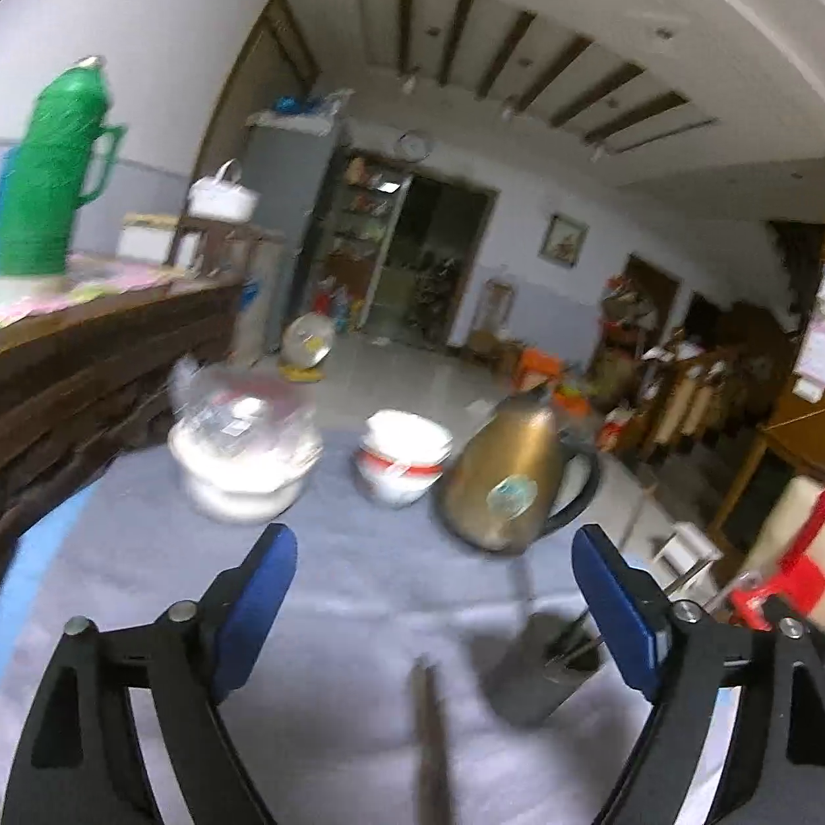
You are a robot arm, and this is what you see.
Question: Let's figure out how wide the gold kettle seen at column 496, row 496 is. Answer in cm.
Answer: It measures about 20.1 cm.

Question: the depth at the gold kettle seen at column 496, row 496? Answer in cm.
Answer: Roughly 51.9 cm from the viewpoint.

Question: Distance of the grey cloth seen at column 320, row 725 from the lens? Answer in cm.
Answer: I'd estimate 24.8 cm.

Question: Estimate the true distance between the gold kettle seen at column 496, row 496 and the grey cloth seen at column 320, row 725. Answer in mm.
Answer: roughly 354 mm

